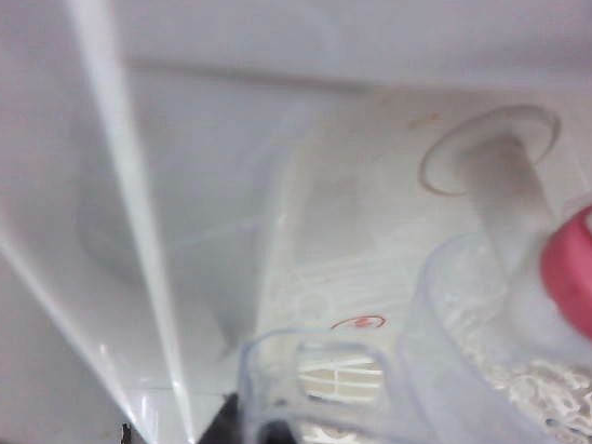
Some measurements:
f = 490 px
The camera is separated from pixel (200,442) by 0.081 metres.
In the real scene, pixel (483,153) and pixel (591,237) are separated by 0.034 metres, point to point.
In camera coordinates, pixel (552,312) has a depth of 0.085 metres.
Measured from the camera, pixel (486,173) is 0.106 metres away.
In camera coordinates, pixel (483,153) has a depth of 0.107 metres.
